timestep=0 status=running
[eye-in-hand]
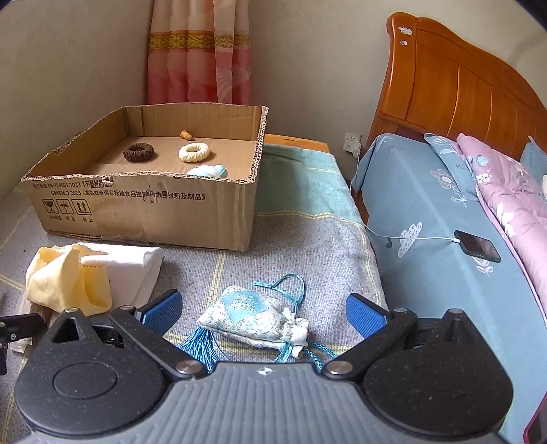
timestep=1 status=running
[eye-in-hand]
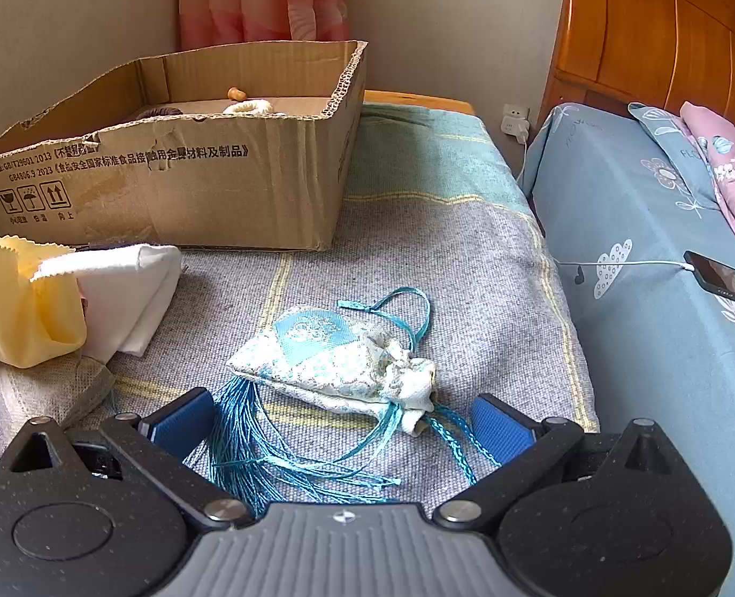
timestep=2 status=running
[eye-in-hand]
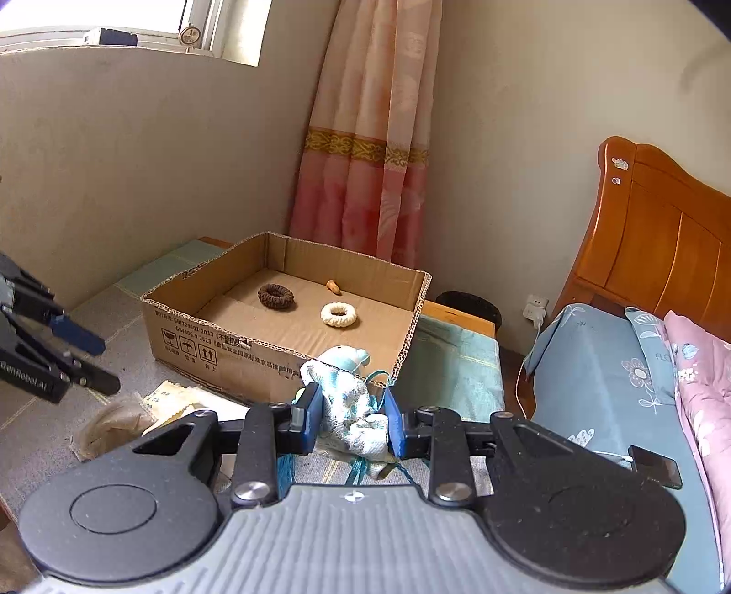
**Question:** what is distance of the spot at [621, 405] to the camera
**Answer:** 55.0 cm

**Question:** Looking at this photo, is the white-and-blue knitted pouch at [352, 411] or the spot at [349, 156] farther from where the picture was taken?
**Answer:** The spot at [349, 156]

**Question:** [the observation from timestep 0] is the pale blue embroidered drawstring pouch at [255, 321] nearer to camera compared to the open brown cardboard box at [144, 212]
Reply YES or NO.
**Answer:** YES

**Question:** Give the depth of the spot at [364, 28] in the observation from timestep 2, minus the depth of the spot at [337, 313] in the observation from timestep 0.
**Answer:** 47.0 cm

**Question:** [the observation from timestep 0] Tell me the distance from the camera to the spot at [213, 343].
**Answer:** 17.1 cm

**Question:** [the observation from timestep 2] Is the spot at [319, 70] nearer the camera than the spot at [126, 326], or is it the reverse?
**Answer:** The spot at [126, 326]

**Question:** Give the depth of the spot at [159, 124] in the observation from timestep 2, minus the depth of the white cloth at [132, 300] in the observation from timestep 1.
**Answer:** 24.8 cm

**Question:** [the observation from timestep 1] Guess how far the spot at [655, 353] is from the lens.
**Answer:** 45.5 cm

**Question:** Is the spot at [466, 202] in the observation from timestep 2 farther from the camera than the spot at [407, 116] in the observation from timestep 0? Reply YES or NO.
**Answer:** YES

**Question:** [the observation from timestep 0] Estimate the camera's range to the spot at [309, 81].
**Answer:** 101.6 cm

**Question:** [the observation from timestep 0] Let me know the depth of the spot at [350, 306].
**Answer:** 12.3 cm

